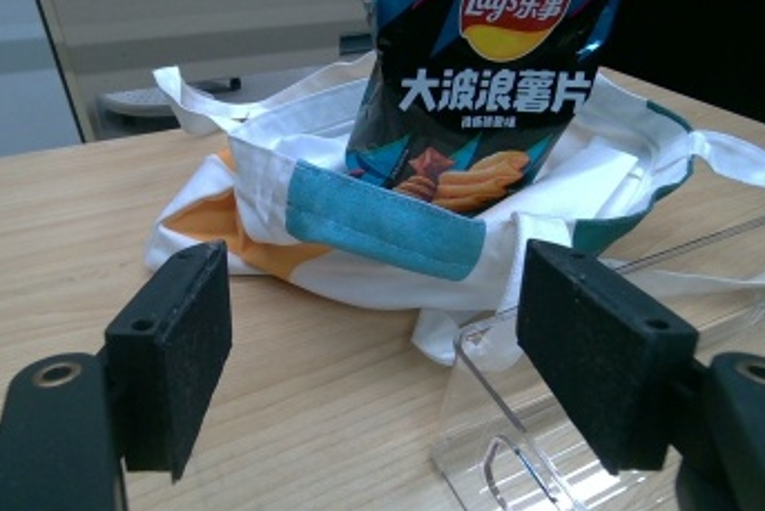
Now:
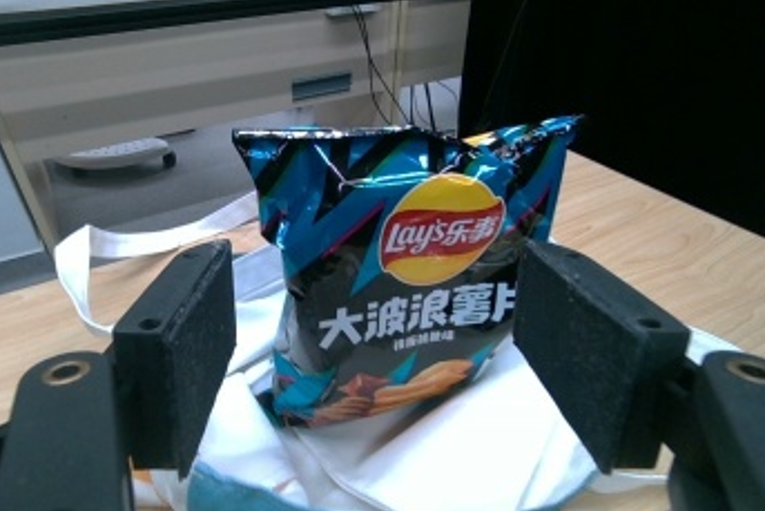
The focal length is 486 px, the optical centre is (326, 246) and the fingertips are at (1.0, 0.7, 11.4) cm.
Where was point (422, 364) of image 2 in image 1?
[484, 151]
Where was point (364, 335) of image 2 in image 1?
[438, 104]
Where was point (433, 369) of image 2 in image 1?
[493, 158]
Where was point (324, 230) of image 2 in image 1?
out of view
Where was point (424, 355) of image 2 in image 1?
[487, 141]
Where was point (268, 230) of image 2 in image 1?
out of view
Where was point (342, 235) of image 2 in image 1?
out of view
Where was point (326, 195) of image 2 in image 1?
out of view
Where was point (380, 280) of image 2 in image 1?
[457, 45]
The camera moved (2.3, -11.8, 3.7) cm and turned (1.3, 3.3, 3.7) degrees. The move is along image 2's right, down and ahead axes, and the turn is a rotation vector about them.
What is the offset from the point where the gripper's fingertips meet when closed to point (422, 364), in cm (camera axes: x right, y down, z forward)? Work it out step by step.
In image 1: (484, 151)
Lens distortion: small
Without the rotation = (484, 151) rotated by (-1.3, -3.3, -3.7) degrees = (447, 155)
Shift in y = 155 - 364 = -209 px
Pixels from centre = 155 - 246 = -91 px
Depth = (focal length * move down - pixels from centre * move ahead) / shift = (486 * (-11.8) - (-91) * 3.7) / (-209) = (-5734.8 - (-336.7)) / (-209) = -5398.1 / (-209) = 25.8 cm
Right of the camera = (x - centre x) * depth / focal length = (422 - 326) * 25.8 / 486 = 5.1 cm
Down from the camera = (y - centre y) * depth / focal length = (364 - 246) * 25.8 / 486 = 6.3 cm
Offset = (right, down, depth) - fingertips = (5.1, 6.3, 25.8) - (1.0, 0.7, 11.4) = (4.1, 5.6, 14.4) cm
Would closing now pinch that exact spot? no
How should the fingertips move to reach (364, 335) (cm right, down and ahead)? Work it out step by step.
In image 1: (438, 104)
Lens distortion: small
Without the rotation = (438, 104) rotated by (-1.3, -3.3, -3.7) degrees = (399, 111)
Shift in y = 111 - 335 = -224 px
Pixels from centre = 111 - 246 = -135 px
Depth = (focal length * move down - pixels from centre * move ahead) / shift = (486 * (-11.8) - (-135) * 3.7) / (-224) = (-5734.8 - (-499.5)) / (-224) = -5235.3 / (-224) = 23.4 cm
Right of the camera = (x - centre x) * depth / focal length = (364 - 326) * 23.4 / 486 = 1.8 cm
Down from the camera = (y - centre y) * depth / focal length = (335 - 246) * 23.4 / 486 = 4.3 cm
Offset = (right, down, depth) - fingertips = (1.8, 4.3, 23.4) - (1.0, 0.7, 11.4) = (0.8, 3.6, 12.0) cm
Would closing now pinch that exact spot? no
